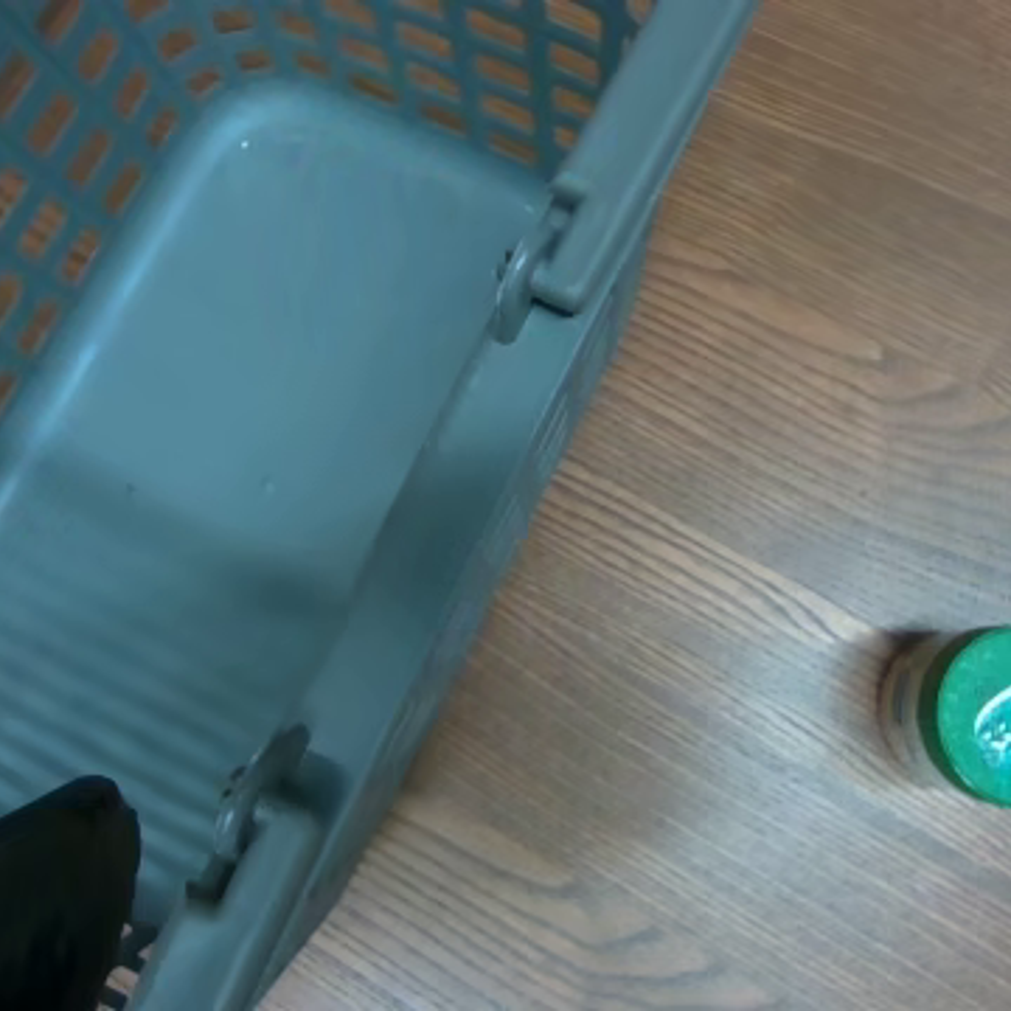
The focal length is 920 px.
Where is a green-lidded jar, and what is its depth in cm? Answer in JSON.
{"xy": [995, 697], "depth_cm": 32.6}
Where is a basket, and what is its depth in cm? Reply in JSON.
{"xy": [183, 262], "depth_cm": 44.3}
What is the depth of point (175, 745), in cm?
40.2
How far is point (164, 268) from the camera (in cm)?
44.3
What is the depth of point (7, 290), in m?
0.390
